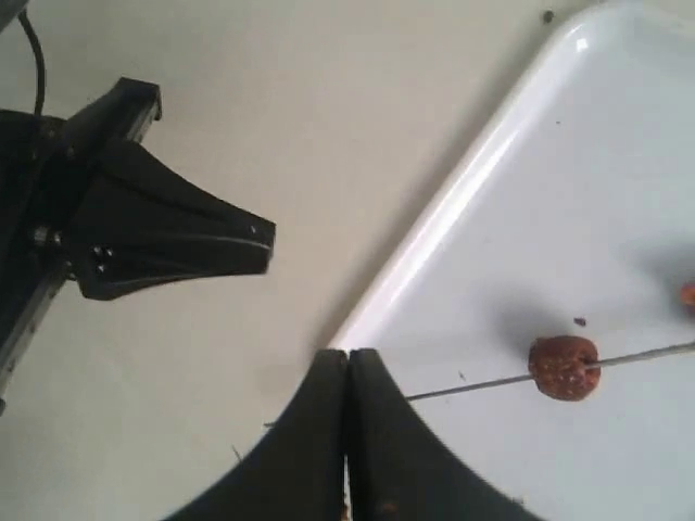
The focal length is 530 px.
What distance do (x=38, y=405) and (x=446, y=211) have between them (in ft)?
1.235

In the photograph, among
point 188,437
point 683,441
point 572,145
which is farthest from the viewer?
point 188,437

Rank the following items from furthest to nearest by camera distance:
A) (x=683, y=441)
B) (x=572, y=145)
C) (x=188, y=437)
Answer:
(x=188, y=437) → (x=572, y=145) → (x=683, y=441)

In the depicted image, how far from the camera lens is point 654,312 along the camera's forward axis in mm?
239

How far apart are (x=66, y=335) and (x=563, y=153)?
393 mm

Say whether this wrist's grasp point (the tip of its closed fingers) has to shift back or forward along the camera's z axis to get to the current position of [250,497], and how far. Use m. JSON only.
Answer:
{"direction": "back", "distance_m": 0.055}

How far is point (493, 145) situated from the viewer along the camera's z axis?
279mm

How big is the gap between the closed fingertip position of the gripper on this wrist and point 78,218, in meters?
0.123

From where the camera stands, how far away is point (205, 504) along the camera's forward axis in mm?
63

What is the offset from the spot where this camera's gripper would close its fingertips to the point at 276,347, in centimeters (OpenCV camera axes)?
(-4.3, 3.6, 21.6)

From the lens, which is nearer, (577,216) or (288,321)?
(577,216)

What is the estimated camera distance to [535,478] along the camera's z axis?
0.254 meters

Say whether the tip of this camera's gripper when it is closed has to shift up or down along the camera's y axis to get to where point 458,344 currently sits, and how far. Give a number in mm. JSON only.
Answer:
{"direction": "down", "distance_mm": 23}

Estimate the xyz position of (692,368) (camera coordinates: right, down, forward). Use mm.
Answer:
(147, 55, 230)

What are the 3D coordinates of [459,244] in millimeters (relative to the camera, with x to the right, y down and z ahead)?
(61, 3, 285)

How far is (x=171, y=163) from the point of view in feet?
1.327

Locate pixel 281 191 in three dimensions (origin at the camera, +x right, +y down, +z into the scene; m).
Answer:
(-0.042, -0.031, 0.350)

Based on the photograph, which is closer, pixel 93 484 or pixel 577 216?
pixel 577 216

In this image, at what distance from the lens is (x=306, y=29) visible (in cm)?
35.8

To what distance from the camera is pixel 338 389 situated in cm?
9.6

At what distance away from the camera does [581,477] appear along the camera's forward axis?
0.245 meters

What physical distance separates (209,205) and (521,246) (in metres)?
0.157

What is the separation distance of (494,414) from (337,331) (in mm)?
98

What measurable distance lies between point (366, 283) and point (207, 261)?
13.0 cm

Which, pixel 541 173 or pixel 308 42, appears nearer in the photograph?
pixel 541 173

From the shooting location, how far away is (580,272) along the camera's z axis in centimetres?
25.5

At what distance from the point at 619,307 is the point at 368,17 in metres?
0.221
